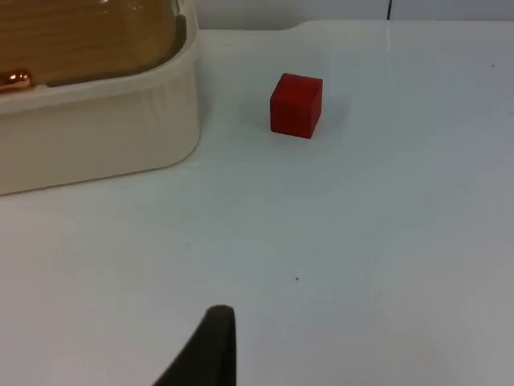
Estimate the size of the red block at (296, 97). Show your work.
Real span ≈ 6.6 cm
Edges: (291, 135), (300, 77)
Span in the image = sqrt((300 - 291)^2 + (135 - 77)^2) = 59 px
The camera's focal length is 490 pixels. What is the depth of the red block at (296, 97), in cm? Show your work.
Distance = focal length * real span / span in the image = 490 * 6.6 / 59 = 54.8 cm
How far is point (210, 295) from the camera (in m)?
0.437
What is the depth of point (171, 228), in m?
0.490
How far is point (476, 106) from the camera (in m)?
0.596
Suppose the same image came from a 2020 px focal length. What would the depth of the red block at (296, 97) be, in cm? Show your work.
Distance = focal length * real span / span in the image = 2020 * 6.6 / 59 = 226.0 cm
